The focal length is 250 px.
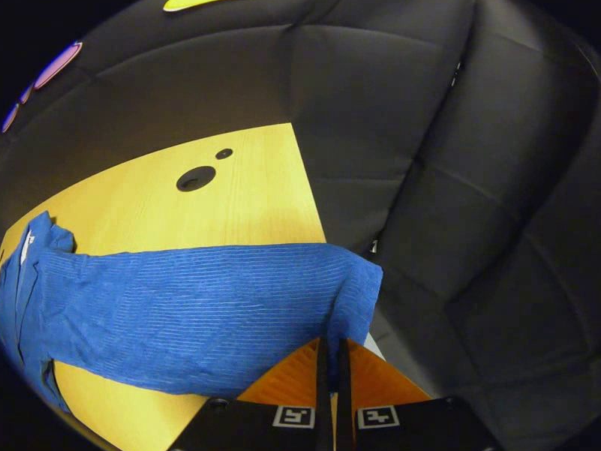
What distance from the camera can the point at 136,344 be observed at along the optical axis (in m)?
0.126

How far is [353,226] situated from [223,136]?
1.397 ft

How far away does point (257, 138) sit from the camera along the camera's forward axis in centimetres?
35.0

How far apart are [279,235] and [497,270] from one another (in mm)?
482

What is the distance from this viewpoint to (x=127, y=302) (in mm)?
154

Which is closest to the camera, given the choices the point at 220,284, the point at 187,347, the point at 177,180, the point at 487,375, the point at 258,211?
the point at 187,347

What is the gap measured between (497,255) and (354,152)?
39.5 cm

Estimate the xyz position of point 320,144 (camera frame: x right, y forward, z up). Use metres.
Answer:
(0.034, 0.440, 0.177)

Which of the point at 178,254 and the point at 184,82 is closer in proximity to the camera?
the point at 178,254

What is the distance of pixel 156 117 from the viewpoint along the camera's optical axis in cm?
32.0

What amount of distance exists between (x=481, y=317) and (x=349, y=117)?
1.928 ft

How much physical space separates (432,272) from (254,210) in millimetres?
535

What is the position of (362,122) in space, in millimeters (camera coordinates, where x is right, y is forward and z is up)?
(111, 412, 225)

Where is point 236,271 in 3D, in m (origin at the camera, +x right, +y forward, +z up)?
(-0.048, 0.174, -0.038)

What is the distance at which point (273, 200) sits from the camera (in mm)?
236

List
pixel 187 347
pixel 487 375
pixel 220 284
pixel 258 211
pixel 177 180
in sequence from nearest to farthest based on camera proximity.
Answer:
1. pixel 187 347
2. pixel 220 284
3. pixel 258 211
4. pixel 177 180
5. pixel 487 375

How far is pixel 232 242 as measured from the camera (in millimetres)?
205

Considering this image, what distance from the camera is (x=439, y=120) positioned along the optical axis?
39.2cm

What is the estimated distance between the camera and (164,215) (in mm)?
234

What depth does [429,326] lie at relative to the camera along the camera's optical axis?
0.563m

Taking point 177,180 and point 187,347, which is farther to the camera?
point 177,180

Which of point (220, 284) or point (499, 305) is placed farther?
point (499, 305)

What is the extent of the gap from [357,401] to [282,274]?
115 millimetres
